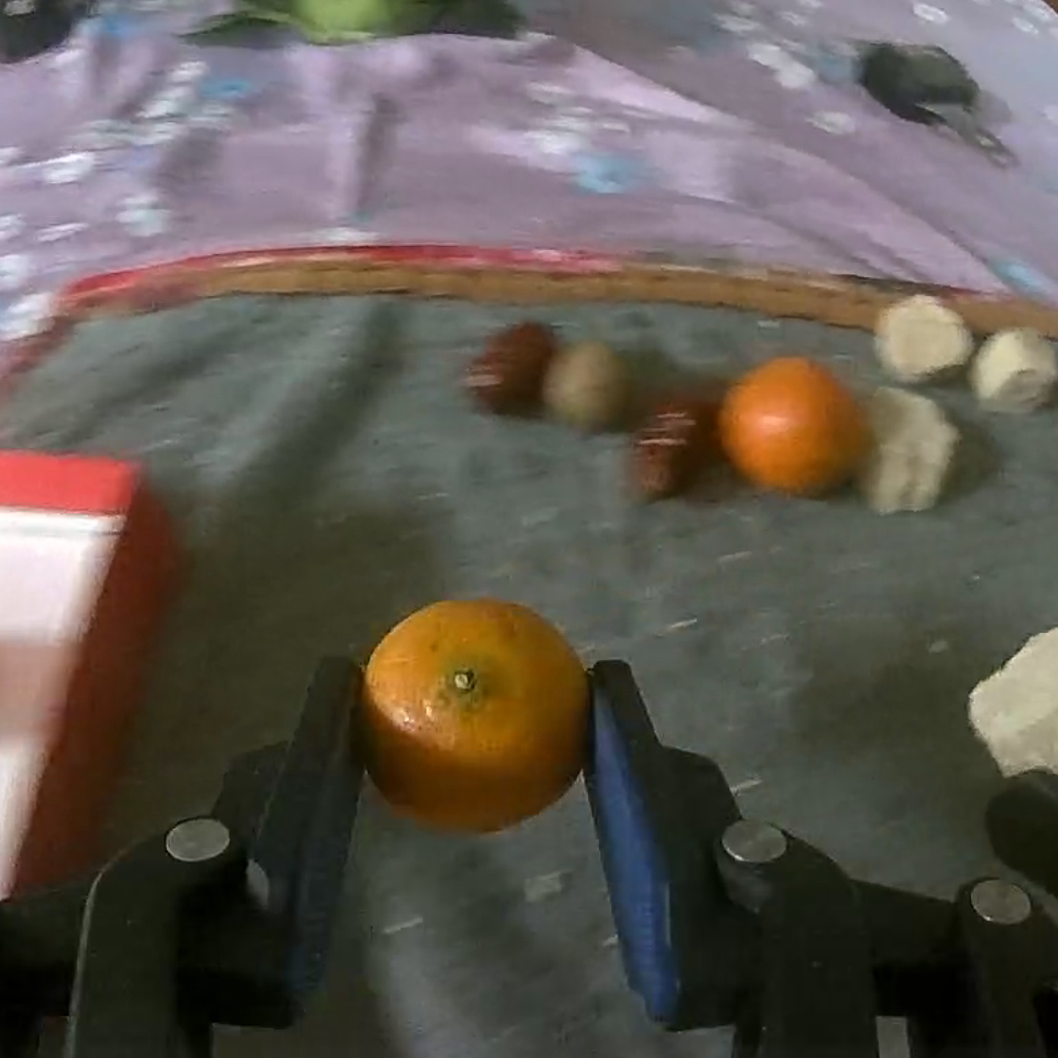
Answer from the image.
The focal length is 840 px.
farther one between the orange and the red tray: red tray
the orange width estimate (centimetres): 3.0
